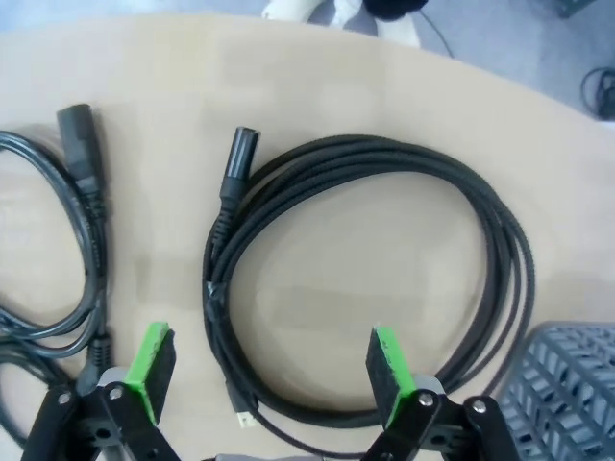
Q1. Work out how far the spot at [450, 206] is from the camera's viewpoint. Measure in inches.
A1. Close to 6.5 inches.

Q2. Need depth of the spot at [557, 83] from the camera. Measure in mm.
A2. The camera is 886 millimetres from the spot at [557, 83].

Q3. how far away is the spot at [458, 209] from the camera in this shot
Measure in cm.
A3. That's 16.5 centimetres.

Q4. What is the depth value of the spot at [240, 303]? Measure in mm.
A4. Roughly 177 millimetres.

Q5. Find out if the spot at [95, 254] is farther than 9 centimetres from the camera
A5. Yes

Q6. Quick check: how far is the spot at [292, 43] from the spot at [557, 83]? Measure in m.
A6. 1.219 metres

